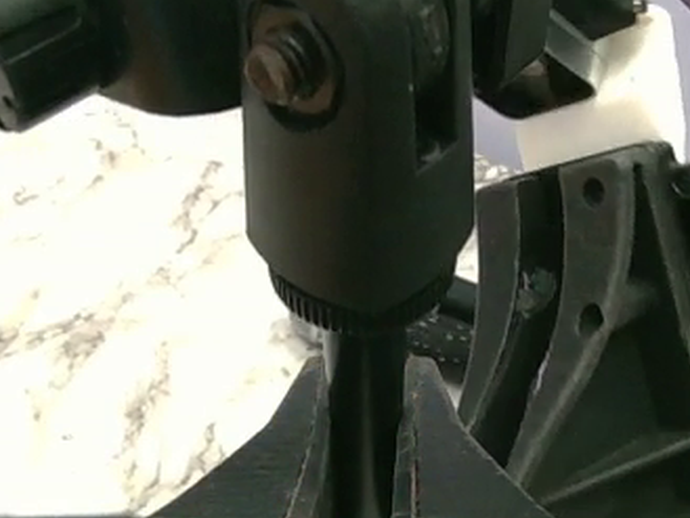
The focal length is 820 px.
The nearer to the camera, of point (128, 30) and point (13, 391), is point (128, 30).
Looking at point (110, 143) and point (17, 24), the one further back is point (110, 143).
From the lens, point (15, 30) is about 0.078 metres away.
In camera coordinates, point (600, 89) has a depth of 0.229 metres.
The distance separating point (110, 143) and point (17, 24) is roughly 0.671 metres.
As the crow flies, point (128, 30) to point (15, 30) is 0.010 metres.
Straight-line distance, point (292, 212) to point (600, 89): 0.172 metres.
